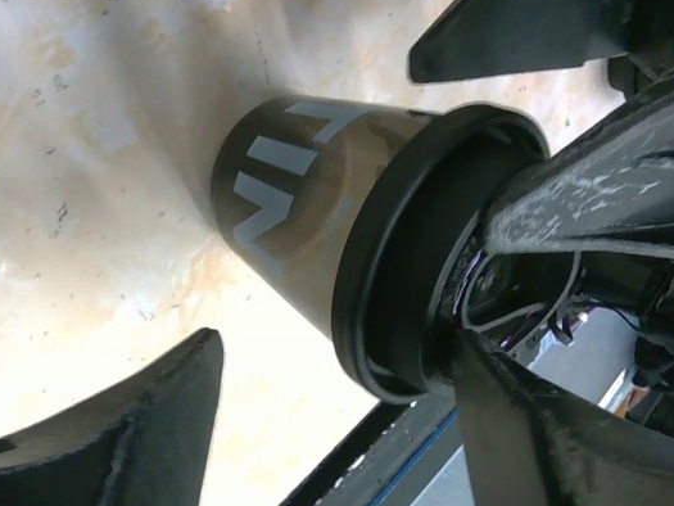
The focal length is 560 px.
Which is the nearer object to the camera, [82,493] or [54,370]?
[82,493]

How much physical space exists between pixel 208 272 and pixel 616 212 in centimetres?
14.9

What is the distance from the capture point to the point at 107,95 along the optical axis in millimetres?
166

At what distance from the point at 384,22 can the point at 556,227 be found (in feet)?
0.47

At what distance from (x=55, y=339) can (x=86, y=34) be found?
3.87 inches

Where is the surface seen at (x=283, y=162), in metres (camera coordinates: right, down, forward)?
(-0.016, -0.027, 0.168)

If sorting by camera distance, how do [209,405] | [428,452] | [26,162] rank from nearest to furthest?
1. [209,405]
2. [26,162]
3. [428,452]

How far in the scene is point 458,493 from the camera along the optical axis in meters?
0.53

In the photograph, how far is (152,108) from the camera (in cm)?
17.7

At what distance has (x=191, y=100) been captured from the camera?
0.19 m

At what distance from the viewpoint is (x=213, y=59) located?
18.5 cm

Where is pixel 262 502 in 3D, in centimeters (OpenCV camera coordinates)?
(-4.3, 14.3, 31.3)

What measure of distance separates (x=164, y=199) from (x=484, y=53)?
0.395ft

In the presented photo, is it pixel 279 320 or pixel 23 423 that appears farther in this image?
pixel 279 320

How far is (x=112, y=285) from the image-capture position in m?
0.19

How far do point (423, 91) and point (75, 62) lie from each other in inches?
6.29

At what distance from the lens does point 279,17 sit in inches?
7.72

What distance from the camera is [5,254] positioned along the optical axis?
0.535ft

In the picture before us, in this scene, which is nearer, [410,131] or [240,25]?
[410,131]

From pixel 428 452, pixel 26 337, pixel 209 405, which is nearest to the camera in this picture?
pixel 209 405

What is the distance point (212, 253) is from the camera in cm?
21.7

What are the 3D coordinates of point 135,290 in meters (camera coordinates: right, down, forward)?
(-0.073, 0.014, 0.199)
